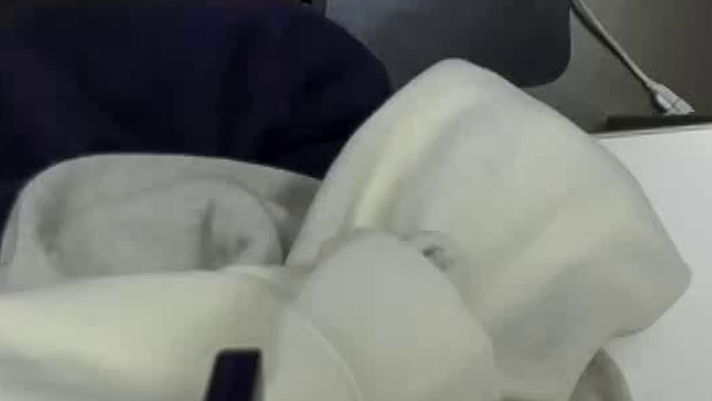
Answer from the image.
From the viewpoint of this photo, pixel 567,260 is 41.7 cm away.
In this image, the depth of pixel 441,353 is roughly 30.5 cm.
For pixel 59,32 versus pixel 93,319, closer to the camera is pixel 93,319.
The vector from pixel 583,216 to pixel 441,353 has a length of 15.1 cm.
From the viewpoint of this photo, pixel 583,216 is 43.0 cm away.
Along the optical axis, pixel 49,192 is offset behind pixel 366,387 by 11.1 cm.
Measured point to point, pixel 567,260 and pixel 366,387 are 15.4 cm apart.
